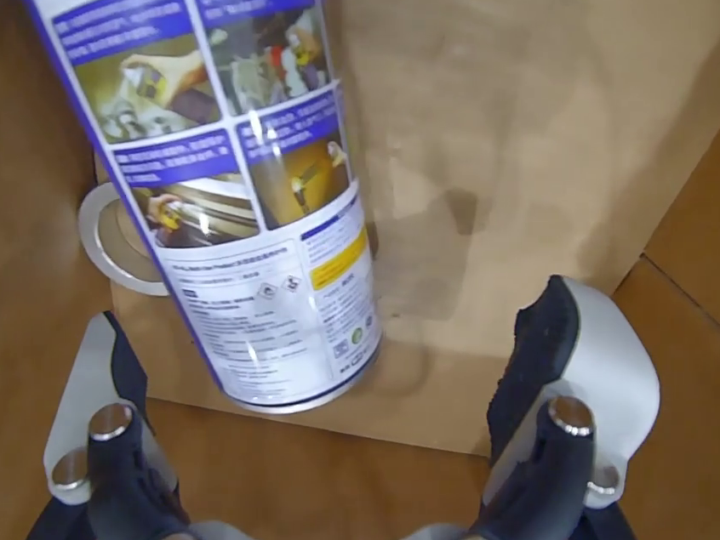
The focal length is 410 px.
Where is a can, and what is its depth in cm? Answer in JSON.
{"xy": [222, 134], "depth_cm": 8.2}
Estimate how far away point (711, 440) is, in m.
0.119
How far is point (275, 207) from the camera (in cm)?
9.3
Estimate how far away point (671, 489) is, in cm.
12.8
